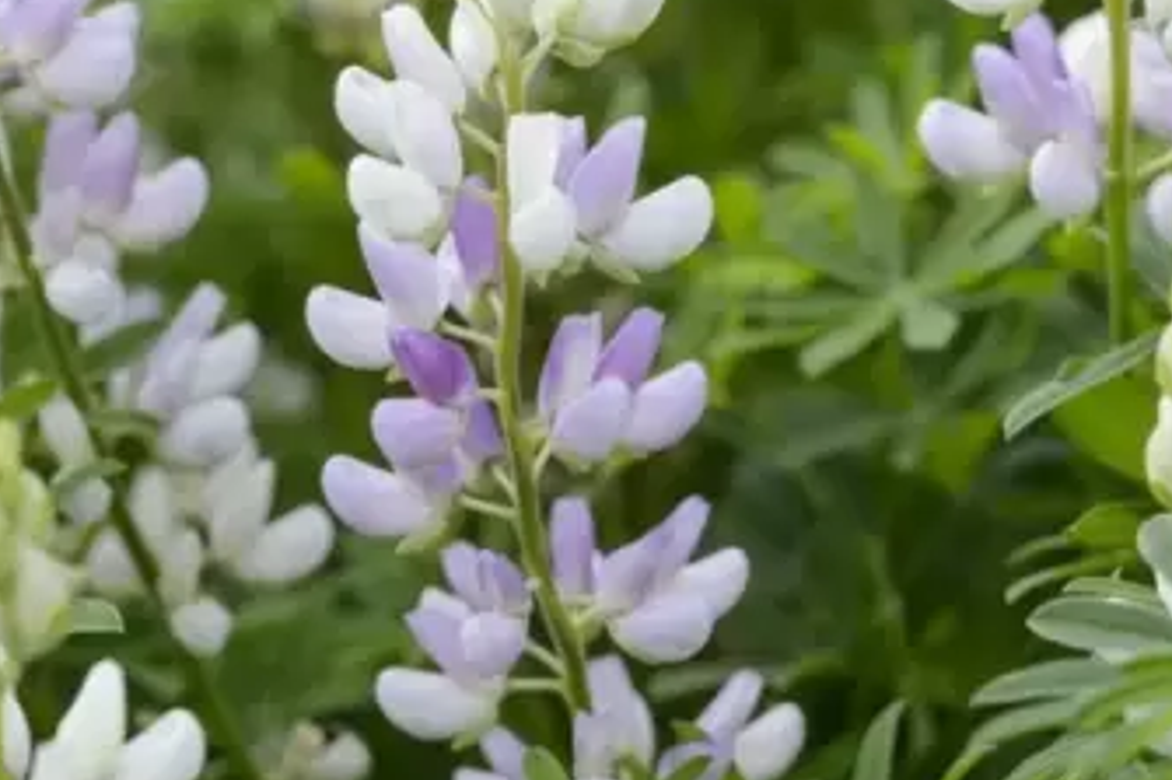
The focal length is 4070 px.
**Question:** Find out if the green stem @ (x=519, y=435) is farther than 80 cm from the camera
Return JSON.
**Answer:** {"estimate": false}

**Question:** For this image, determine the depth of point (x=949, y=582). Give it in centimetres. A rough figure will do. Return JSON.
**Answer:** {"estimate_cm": 64}

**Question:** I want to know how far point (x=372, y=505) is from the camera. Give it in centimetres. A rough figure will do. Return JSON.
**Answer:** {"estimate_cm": 54}

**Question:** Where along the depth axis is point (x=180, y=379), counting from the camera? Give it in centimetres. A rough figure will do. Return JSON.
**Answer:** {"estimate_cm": 59}

